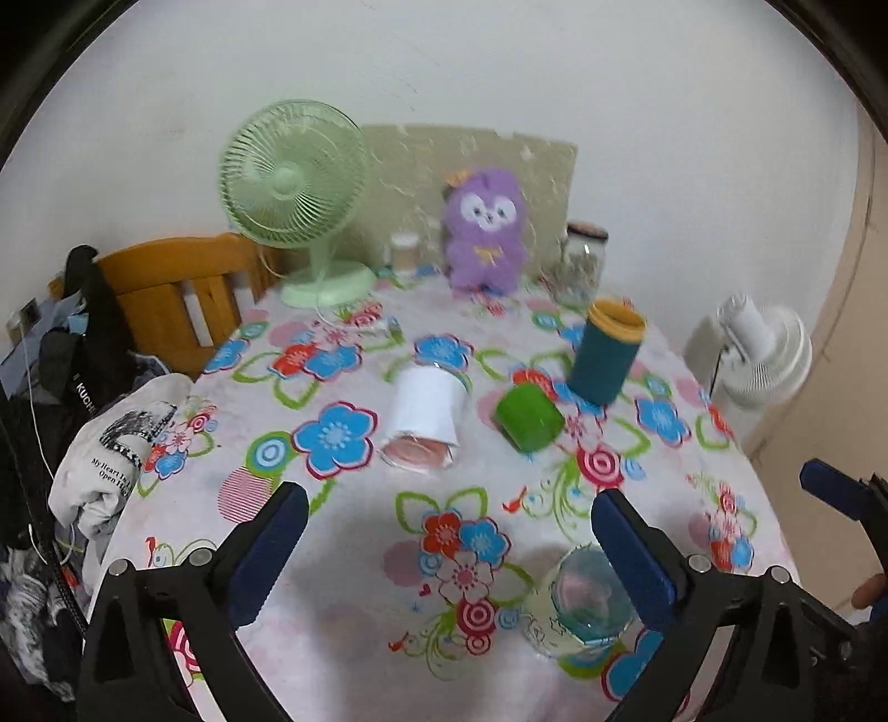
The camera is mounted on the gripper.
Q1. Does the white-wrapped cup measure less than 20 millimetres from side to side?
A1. No

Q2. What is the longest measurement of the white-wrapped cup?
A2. 92 millimetres

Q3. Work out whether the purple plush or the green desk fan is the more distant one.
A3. The purple plush

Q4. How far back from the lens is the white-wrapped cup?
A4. 260 millimetres

